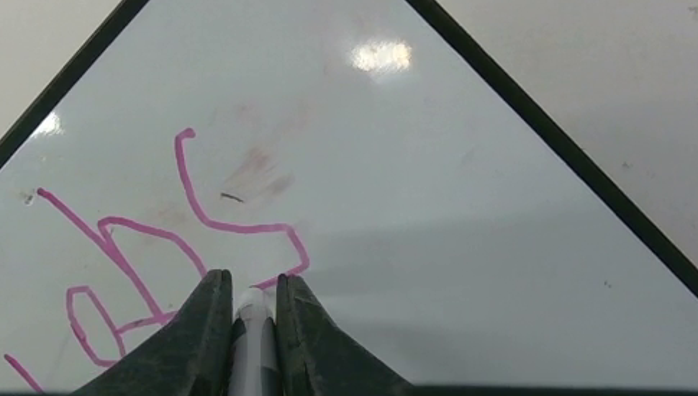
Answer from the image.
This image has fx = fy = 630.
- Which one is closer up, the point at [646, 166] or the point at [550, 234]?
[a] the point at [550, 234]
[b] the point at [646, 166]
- a
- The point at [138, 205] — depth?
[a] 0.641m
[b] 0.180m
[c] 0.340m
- b
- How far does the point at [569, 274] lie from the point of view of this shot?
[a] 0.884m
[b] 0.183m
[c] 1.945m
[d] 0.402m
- b
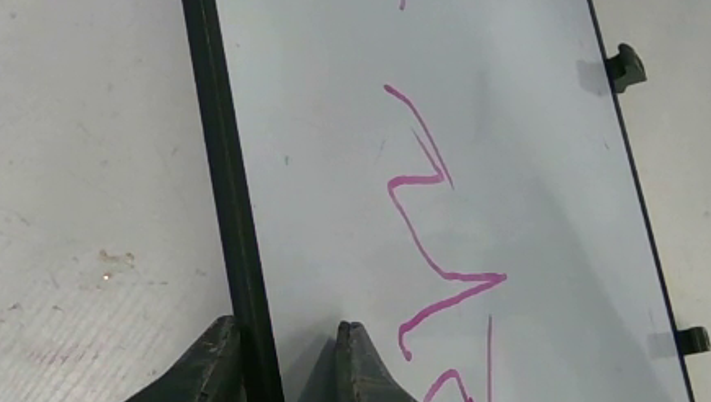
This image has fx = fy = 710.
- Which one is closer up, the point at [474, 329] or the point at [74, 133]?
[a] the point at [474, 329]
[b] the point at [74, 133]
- a
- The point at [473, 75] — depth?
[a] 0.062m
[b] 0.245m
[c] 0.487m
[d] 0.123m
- b
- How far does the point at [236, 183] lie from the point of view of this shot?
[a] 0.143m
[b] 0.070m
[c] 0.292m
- a
